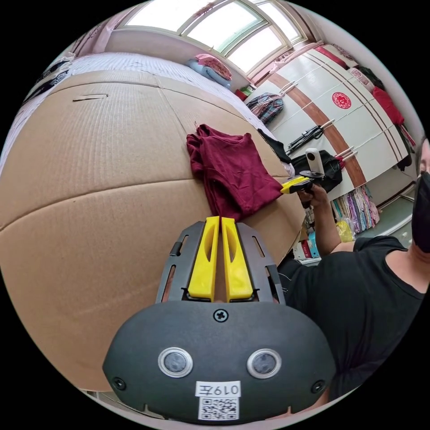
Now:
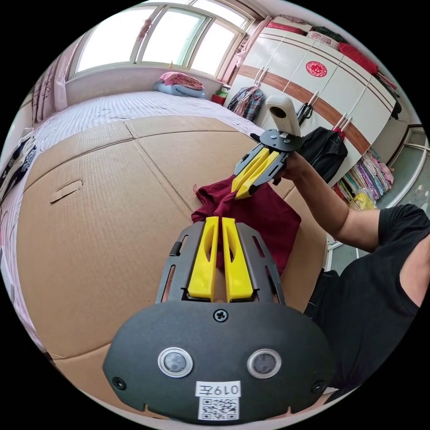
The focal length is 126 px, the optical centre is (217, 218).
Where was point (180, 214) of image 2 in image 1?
[178, 136]
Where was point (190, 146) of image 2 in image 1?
[202, 109]
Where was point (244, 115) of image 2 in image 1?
[259, 117]
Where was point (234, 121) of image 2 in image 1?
[247, 115]
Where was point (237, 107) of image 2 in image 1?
[255, 107]
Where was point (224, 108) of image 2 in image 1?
[242, 103]
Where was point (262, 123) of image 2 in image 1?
[273, 129]
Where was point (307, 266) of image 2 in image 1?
[279, 235]
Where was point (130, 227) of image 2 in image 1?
[135, 127]
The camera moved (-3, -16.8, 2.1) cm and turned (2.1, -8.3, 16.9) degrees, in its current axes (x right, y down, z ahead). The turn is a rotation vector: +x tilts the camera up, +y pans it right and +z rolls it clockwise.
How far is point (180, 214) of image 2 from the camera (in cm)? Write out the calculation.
Same point in image 1: (178, 136)
Lens distortion: too large to triangulate
Depth by eye: about 29.5 cm
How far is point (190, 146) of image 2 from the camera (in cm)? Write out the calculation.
Same point in image 1: (202, 109)
Lens distortion: too large to triangulate
Depth by eye: about 49.0 cm
